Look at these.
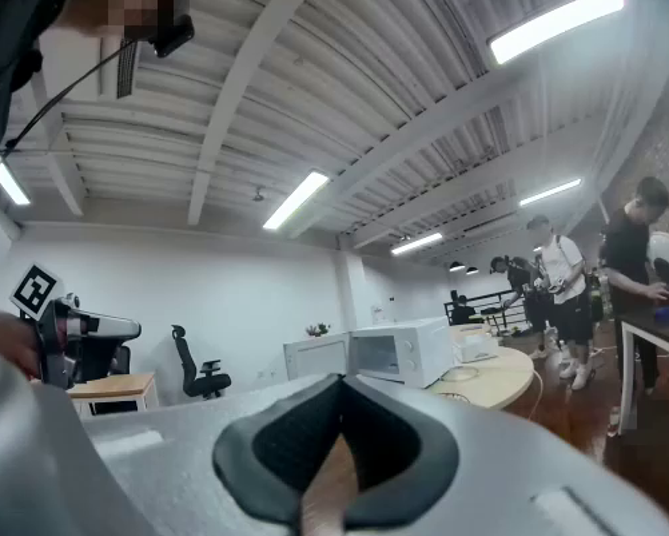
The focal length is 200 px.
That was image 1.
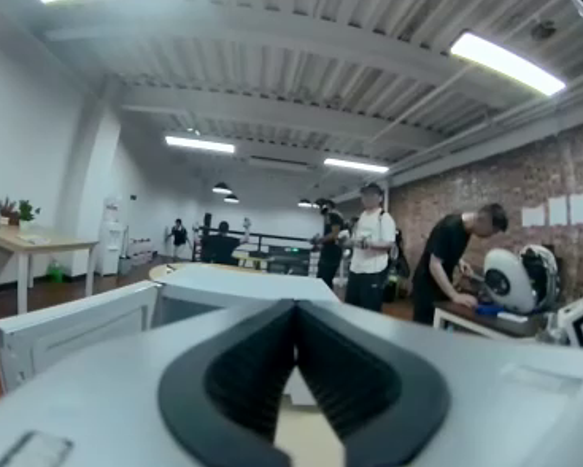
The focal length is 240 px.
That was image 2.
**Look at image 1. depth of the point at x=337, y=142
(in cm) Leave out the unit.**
200

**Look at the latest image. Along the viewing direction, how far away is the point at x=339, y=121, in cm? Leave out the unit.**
298

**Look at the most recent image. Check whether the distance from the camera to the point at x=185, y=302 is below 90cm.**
Yep

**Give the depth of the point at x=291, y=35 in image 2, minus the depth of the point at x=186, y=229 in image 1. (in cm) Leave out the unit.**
-110

